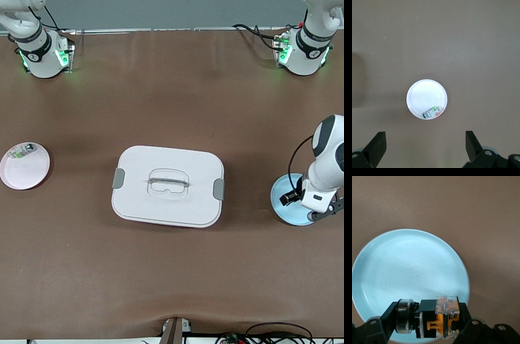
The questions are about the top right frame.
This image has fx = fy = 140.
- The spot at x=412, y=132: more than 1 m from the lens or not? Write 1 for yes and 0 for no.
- 0
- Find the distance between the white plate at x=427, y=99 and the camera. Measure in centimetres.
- 62.3 cm
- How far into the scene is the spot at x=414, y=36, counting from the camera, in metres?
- 0.600 m
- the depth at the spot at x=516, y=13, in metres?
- 0.597 m
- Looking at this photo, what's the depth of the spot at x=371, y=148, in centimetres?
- 11.4 cm
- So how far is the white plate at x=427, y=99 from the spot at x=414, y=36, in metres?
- 0.285 m
